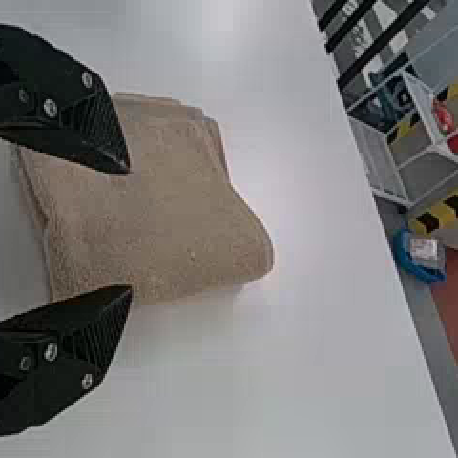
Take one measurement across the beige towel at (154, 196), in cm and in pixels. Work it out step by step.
True size ≈ 16.9 cm
Endpoints: (40, 228), (227, 176)
Apparent size = sqrt((227 - 40)^2 + (228 - 176)^2) = 194 px
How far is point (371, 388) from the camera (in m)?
0.434
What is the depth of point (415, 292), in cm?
218.2
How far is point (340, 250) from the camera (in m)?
0.515
